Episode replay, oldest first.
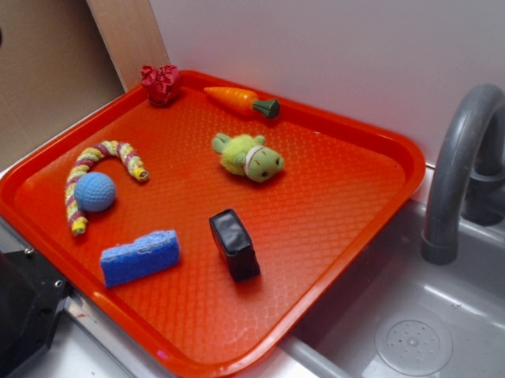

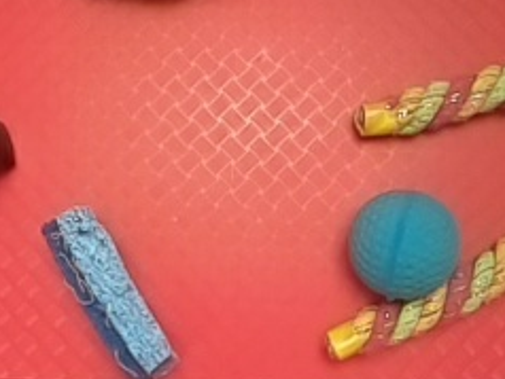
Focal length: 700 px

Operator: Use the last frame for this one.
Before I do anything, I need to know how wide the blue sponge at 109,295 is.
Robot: 2.1 cm
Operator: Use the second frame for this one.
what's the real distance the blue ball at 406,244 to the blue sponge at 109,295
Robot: 11.3 cm
